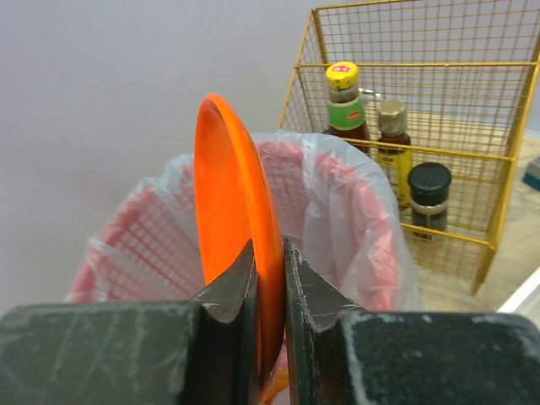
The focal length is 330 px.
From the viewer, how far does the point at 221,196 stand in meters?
0.216

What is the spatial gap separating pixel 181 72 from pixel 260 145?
20.5 centimetres

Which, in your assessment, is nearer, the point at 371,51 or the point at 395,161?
the point at 395,161

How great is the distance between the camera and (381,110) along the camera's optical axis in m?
0.338

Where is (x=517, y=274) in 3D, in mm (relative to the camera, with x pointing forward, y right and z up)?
(377, 277, -77)

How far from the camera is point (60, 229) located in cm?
39.3

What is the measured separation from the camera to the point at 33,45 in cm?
31.2

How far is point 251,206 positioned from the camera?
0.341ft

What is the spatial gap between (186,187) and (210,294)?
251 mm

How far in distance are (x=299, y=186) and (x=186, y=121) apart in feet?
0.791

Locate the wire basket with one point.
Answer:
(439, 76)

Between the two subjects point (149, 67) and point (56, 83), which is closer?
point (56, 83)

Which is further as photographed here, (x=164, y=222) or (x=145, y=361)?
(x=164, y=222)

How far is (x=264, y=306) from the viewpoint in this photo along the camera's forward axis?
0.095 meters

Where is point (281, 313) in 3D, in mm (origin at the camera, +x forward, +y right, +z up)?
(100, 1, -32)

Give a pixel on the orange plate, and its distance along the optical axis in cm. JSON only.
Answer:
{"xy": [232, 186], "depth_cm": 20.6}

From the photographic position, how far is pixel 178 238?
0.338 m

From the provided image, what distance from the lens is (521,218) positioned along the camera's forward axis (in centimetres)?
41.5

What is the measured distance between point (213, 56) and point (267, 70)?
10.4cm

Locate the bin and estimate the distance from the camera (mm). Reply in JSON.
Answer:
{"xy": [354, 212], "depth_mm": 239}
